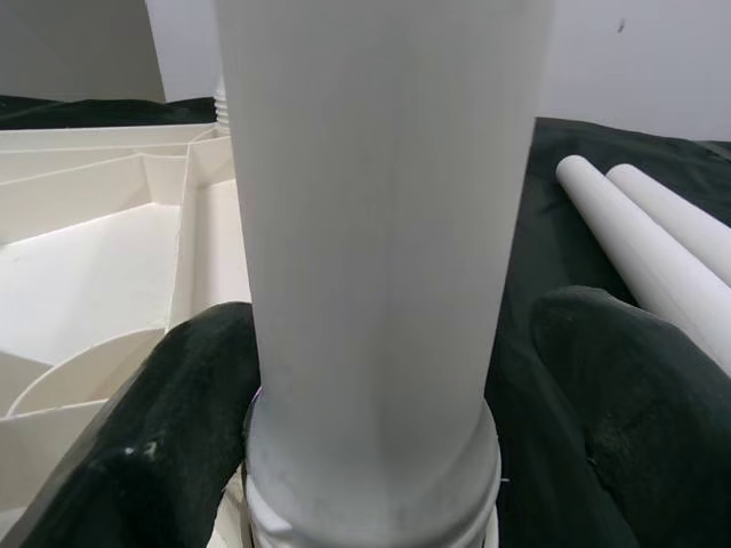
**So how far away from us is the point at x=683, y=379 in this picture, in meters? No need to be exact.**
0.06 m

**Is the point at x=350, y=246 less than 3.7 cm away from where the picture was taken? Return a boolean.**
false

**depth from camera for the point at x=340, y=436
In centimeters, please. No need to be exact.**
6 cm

